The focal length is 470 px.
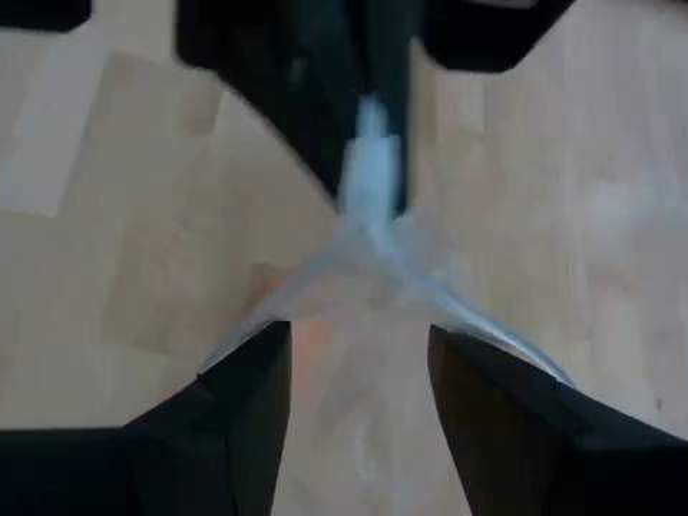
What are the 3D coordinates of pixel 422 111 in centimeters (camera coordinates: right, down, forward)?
(6.4, -12.1, 38.9)

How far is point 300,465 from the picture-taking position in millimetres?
275

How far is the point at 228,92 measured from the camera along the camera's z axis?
347mm

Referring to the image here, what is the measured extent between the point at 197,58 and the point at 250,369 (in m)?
0.09

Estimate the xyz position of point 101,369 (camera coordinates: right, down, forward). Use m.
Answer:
(-0.144, 0.066, 0.264)

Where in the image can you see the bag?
(380, 293)

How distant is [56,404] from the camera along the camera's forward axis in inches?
9.93

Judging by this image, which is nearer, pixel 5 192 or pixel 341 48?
pixel 341 48

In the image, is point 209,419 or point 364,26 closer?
point 209,419

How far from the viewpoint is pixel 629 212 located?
0.41 meters

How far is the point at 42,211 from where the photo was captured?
11.19 inches

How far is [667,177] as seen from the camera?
0.44 m

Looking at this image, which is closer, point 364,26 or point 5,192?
point 364,26

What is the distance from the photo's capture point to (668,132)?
455mm

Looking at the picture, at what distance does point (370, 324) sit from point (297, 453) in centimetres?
9.2

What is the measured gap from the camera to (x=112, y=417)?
0.26 metres

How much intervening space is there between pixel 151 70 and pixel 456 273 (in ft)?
0.89

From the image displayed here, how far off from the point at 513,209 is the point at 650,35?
0.29 metres
